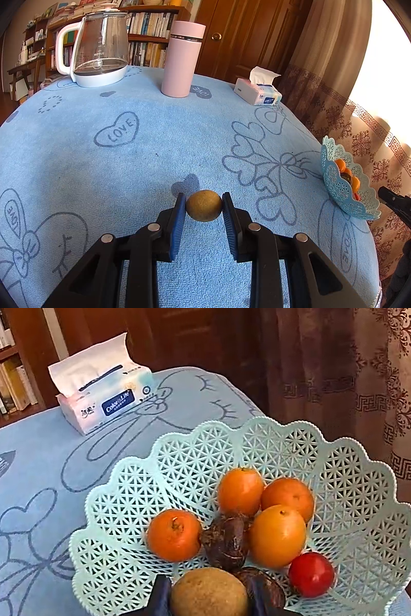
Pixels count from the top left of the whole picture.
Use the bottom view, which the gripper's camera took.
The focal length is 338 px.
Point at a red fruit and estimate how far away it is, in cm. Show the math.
Location: (311, 574)
Edges: (294, 590), (328, 559)
Size in the image = sqrt((328 - 294)**2 + (590 - 559)**2) = 46 px
Real size ~ 2.8 cm
Distance from the camera = focal length * real size / size in the image = 338 * 2.8 / 46 = 20.6 cm
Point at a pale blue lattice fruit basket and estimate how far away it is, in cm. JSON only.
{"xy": [371, 471], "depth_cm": 21.8}
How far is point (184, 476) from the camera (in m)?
0.277
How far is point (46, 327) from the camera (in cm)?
109.0
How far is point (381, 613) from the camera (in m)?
0.138
